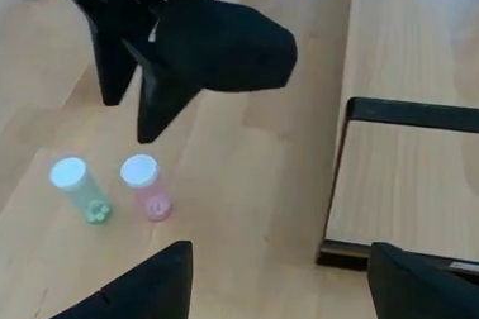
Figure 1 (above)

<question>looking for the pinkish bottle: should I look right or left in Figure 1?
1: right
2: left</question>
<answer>2</answer>
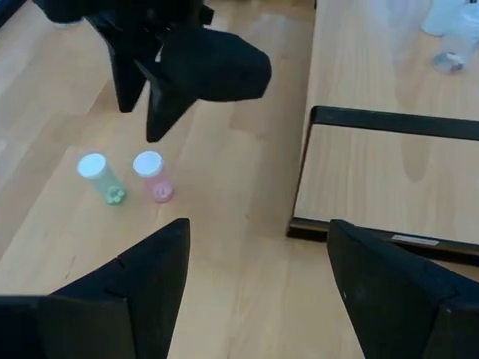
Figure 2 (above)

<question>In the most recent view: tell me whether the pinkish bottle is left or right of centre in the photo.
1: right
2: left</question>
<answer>2</answer>
